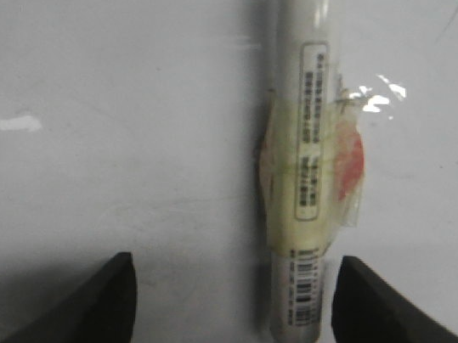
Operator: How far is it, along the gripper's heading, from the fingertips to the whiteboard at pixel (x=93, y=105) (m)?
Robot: 0.023 meters
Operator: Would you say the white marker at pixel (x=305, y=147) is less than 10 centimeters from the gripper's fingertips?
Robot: Yes
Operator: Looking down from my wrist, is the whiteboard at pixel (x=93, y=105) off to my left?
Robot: Yes
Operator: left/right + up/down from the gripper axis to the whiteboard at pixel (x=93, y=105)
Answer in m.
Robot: 0.041 meters left, 0.045 meters up
